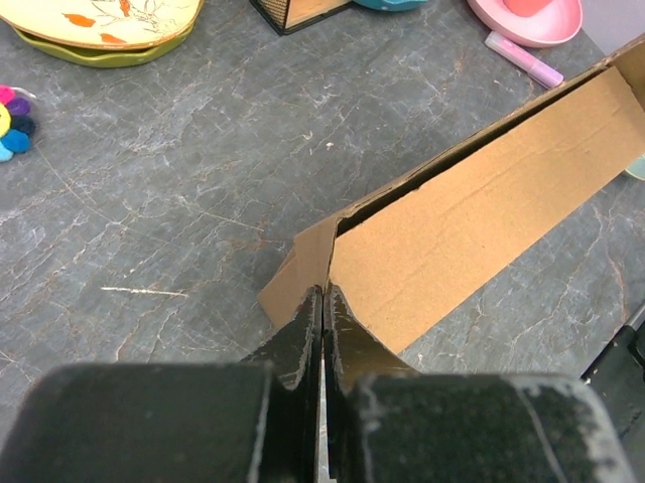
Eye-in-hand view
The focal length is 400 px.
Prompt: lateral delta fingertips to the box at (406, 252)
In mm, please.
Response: right by 39 millimeters

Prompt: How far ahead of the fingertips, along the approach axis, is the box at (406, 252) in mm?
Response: 37 millimeters

